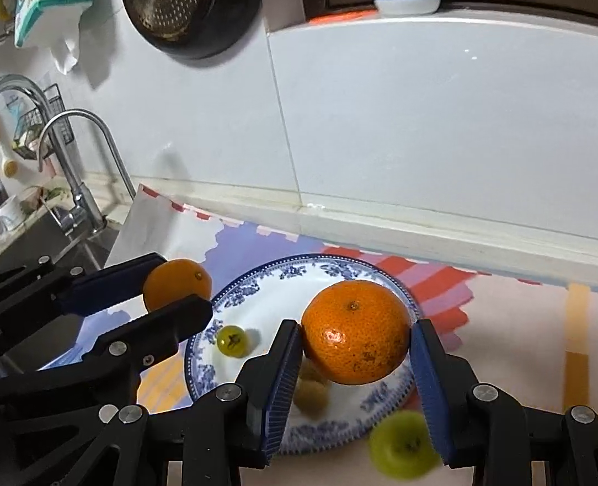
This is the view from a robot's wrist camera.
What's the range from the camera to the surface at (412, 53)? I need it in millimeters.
232
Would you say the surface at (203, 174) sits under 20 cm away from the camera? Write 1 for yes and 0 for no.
0
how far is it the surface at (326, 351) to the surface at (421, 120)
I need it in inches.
9.1
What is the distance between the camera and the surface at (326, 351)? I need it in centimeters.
11.2
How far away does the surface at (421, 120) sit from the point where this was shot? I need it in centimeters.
26.6
